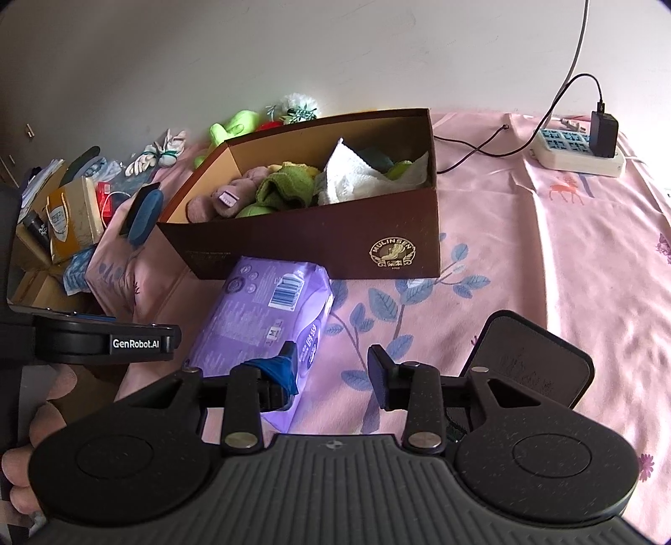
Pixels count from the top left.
Looking at the spot at (272, 227) and the spot at (175, 295), the one further back is the spot at (175, 295).
Measured from the camera, the spot at (458, 120) is 0.544 m away.
The camera is separated from the spot at (558, 209) by 0.331 m.
The distance separating the spot at (558, 209) and the spot at (272, 227) is roughly 0.359 m.
The range offset of the spot at (577, 143) beyond the spot at (588, 262) is 0.093 m.
The 3D distance between the spot at (458, 120) and the spot at (588, 262) comes to 0.404 m.
The distance between the camera and the spot at (404, 376) comes out to 0.095 m.
Between the spot at (577, 143) and the spot at (404, 376), the distance is 0.522 m.
